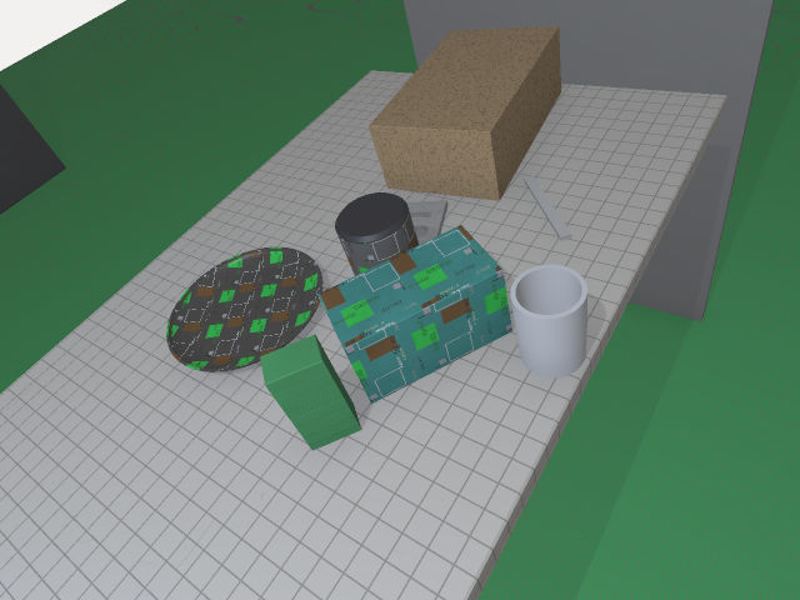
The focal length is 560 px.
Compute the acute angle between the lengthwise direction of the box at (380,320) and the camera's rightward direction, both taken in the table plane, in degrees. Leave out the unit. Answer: 24
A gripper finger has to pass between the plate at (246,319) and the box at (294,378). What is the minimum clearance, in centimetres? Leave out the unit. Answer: 9
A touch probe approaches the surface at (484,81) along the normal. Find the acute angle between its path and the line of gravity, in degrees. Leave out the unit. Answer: 0
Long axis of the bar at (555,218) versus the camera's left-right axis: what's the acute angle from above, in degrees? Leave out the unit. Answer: 80
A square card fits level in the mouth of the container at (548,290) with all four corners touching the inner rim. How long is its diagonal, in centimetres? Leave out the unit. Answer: 5
